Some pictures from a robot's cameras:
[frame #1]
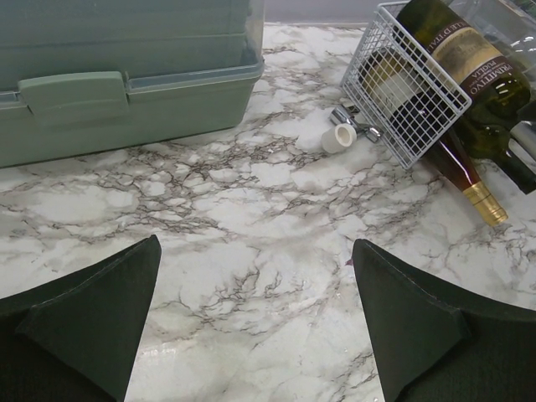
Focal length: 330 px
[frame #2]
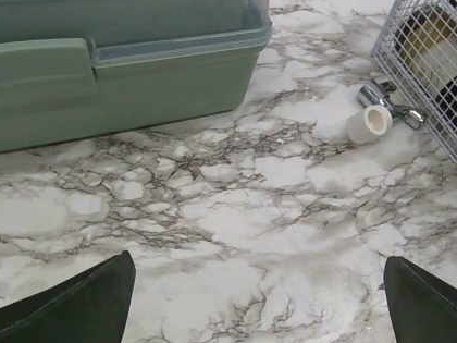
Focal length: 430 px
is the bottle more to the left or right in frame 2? right
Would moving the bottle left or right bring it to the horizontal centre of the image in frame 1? left
